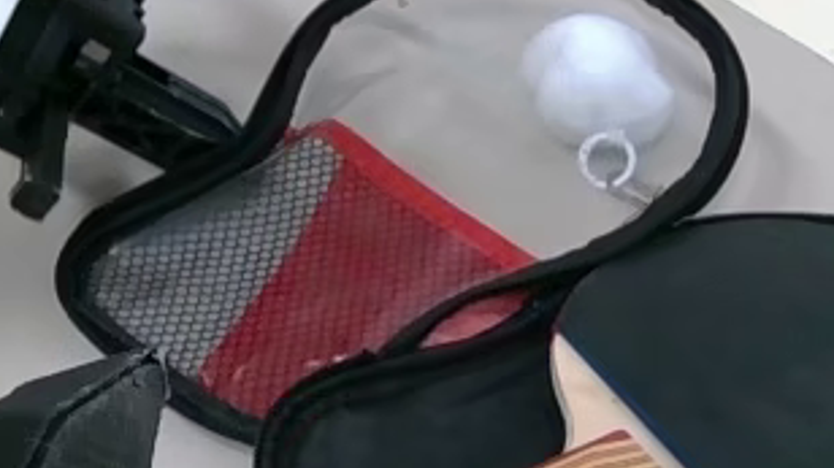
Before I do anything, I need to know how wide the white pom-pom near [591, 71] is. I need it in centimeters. 5.6 centimeters.
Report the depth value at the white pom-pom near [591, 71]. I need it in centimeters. 42.6 centimeters.
